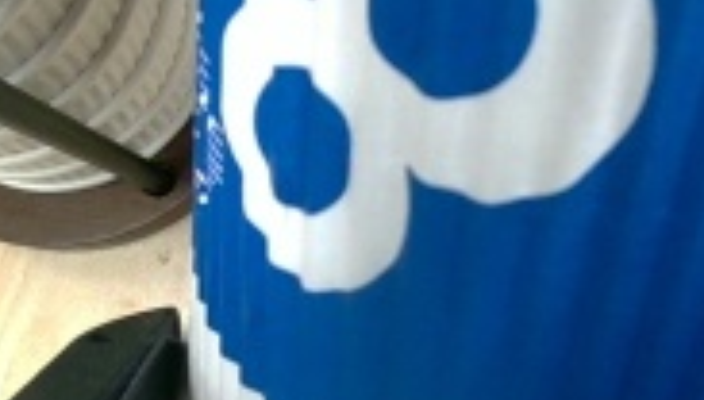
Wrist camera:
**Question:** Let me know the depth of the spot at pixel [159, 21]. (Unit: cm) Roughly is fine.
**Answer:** 18 centimetres

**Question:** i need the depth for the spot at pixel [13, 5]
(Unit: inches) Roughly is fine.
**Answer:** 5 inches

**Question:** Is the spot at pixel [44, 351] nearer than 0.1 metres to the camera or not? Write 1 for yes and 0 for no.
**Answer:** 0

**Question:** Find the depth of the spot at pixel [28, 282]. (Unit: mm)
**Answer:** 217 millimetres

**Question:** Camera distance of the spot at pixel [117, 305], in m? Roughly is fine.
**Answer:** 0.21 metres

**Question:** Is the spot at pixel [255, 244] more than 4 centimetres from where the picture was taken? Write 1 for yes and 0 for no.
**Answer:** 1

